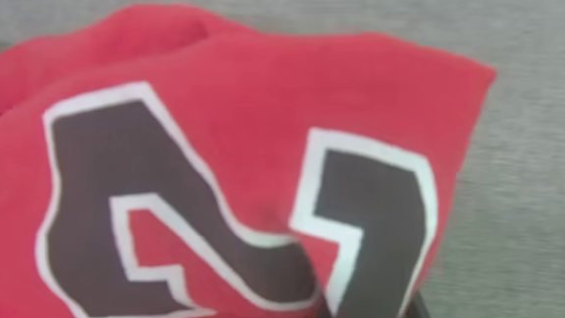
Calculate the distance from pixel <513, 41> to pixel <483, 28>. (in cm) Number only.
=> 1.3
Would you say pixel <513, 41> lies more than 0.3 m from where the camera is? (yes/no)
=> no
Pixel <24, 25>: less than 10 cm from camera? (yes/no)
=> no
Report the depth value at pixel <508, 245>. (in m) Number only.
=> 0.162
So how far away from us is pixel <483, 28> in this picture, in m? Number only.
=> 0.185
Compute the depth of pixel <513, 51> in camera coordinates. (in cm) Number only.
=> 18.1
